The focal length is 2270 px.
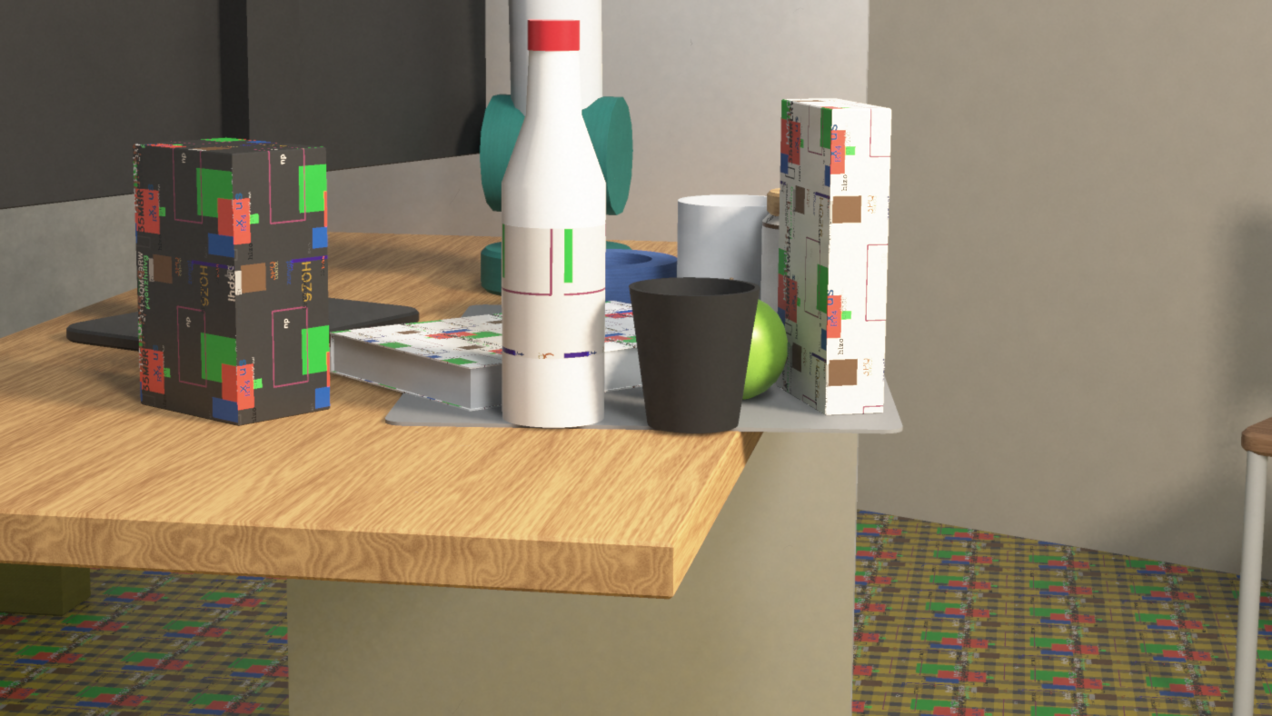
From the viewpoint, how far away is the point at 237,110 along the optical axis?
1.582m

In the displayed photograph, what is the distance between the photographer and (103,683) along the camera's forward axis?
345.6 centimetres

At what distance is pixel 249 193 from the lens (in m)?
1.295

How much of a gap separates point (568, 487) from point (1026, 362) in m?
3.248

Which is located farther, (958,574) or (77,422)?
(958,574)

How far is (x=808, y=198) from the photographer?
135.8 centimetres

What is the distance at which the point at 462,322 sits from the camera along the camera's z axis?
1509mm

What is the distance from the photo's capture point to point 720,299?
49.90 inches

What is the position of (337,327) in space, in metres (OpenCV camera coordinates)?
(-0.211, -0.021, 1.599)

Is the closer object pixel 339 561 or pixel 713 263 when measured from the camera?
pixel 339 561

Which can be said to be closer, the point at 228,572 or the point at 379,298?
the point at 228,572

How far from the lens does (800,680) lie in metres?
2.232

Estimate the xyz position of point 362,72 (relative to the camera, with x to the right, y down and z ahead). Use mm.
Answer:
(-207, -217, 1719)

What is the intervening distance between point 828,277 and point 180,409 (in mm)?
391

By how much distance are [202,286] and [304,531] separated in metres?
0.278

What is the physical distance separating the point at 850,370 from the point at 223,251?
0.373 meters

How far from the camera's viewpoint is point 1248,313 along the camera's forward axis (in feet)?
13.265
